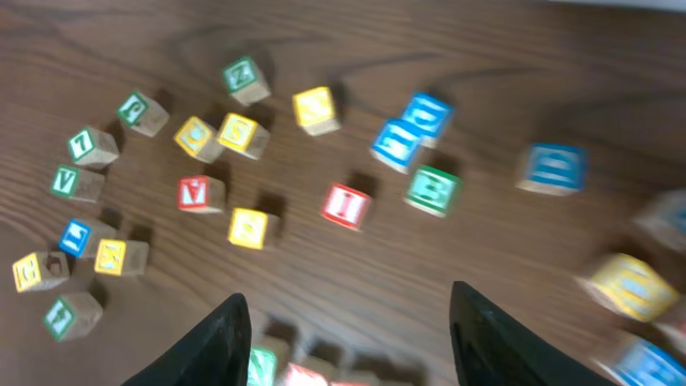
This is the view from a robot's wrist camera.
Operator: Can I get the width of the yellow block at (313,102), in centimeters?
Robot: about 3.5 cm
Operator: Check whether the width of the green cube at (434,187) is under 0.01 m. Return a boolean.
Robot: false
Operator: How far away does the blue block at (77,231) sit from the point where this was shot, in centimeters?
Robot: about 33.6 cm
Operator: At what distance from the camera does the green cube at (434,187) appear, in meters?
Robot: about 0.267 m
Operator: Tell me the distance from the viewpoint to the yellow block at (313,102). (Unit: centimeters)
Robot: about 30.2 cm
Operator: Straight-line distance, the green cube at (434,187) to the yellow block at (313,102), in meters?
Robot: about 0.126 m
